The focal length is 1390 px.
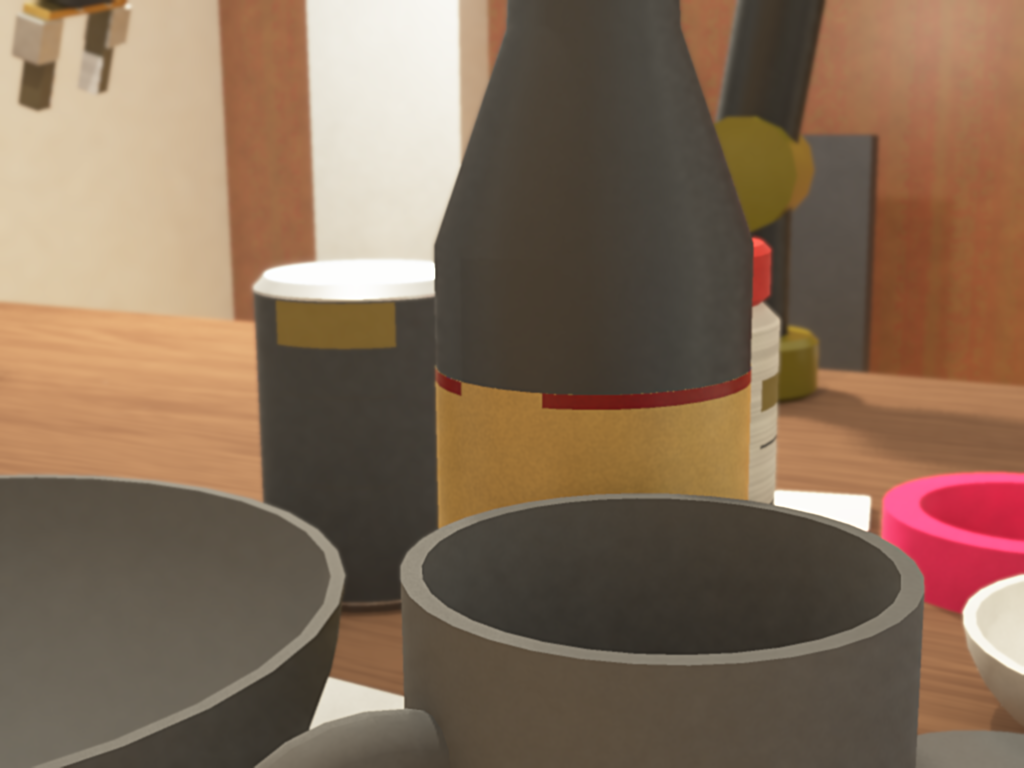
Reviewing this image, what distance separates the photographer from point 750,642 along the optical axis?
8.96 inches

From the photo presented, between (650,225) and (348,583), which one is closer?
(650,225)

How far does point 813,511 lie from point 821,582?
34.8 cm

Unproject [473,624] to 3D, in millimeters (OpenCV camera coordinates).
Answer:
(-5, 30, 174)

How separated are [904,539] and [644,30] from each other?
284mm

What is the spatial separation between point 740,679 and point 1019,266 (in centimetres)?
358.0

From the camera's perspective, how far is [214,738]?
23.0cm

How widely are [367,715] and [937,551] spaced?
0.33 metres

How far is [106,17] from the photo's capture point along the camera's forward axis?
3.058ft

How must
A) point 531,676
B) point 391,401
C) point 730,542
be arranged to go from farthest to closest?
point 391,401
point 730,542
point 531,676

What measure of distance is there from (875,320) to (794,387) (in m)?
3.00

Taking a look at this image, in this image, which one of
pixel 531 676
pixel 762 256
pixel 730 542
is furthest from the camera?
pixel 762 256

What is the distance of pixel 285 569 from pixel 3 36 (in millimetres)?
3415

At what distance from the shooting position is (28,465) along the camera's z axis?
0.66 metres

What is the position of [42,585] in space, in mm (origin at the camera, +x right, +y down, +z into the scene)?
(-125, 53, 368)

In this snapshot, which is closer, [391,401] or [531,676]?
[531,676]

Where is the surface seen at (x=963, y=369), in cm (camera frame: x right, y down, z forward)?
(117.0, -3.8, 359.7)

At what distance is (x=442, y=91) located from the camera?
5.354 ft

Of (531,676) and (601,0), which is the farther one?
(601,0)

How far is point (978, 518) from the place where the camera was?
20.72 inches

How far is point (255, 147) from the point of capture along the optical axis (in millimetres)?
4269

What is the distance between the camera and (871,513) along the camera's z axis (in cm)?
56.8

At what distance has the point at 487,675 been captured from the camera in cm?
17.0
